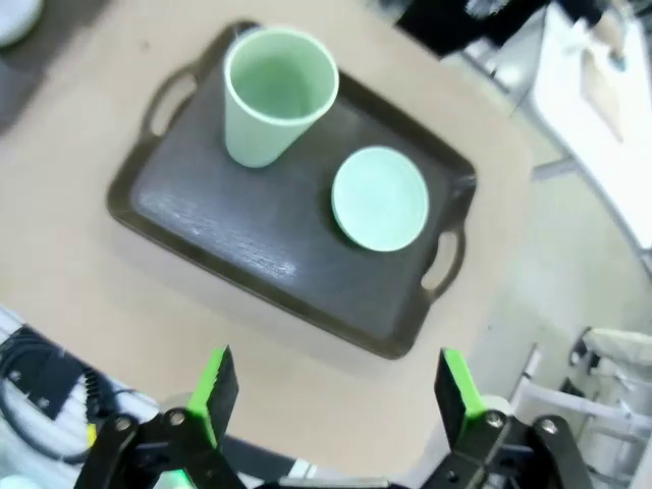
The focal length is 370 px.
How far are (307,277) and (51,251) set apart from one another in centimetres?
30.0

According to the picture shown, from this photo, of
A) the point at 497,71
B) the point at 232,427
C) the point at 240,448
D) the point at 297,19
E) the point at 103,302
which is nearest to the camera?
the point at 103,302

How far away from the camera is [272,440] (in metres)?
0.403

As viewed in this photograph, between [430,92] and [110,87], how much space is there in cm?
43.6

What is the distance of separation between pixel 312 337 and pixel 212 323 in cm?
11.7

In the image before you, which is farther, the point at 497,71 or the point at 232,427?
the point at 497,71

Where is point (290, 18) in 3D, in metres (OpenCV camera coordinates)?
(-0.055, -0.318, 0.432)

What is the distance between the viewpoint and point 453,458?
0.078m

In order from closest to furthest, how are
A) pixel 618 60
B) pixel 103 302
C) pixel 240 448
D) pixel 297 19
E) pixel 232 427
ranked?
pixel 103 302
pixel 232 427
pixel 297 19
pixel 240 448
pixel 618 60

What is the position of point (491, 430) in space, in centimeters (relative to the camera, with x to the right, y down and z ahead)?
(4.4, 4.8, 8.6)

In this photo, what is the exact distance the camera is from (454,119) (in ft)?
1.678

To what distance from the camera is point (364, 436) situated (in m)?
0.443

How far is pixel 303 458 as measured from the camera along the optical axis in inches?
16.29

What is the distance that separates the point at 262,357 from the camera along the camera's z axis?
0.405 metres

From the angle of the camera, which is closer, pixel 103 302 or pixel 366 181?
pixel 103 302

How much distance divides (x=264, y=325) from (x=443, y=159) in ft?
1.062

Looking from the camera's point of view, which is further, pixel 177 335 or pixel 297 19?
pixel 297 19

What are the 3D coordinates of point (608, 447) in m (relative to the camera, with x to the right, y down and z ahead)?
(2.293, 1.610, 2.115)

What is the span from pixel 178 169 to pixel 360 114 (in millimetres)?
236

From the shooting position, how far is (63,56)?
1.084 feet

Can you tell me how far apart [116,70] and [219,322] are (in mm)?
329

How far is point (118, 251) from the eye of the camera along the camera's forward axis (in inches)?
14.09

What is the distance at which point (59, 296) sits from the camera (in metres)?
0.331
